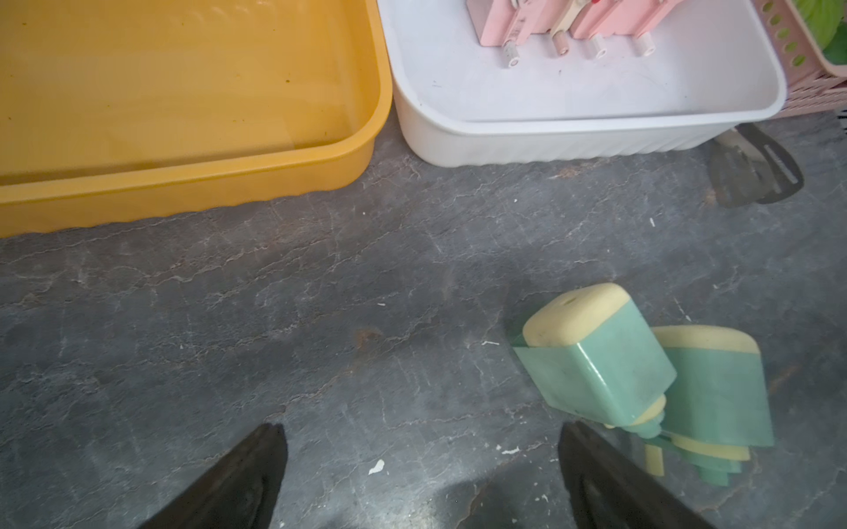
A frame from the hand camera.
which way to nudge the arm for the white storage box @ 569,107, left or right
From what I can see, right.
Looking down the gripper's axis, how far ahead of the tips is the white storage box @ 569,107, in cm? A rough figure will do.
Approx. 28 centimeters.
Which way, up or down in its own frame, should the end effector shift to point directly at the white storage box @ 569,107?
It's up.
